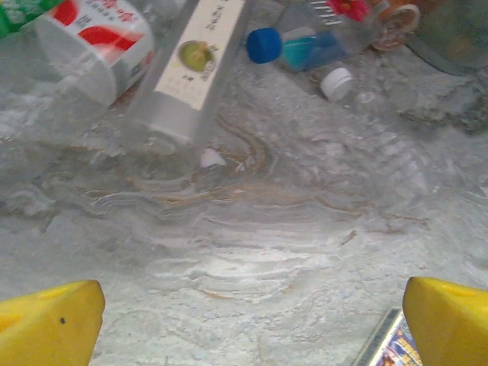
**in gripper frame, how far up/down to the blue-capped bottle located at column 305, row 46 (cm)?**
up by 6.7 cm

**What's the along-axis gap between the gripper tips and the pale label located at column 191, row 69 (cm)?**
15.9 cm

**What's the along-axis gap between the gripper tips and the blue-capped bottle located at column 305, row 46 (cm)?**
25.4 cm

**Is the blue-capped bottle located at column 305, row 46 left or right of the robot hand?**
right

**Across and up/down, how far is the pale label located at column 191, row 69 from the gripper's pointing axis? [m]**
left by 0.044 m, then up by 0.054 m

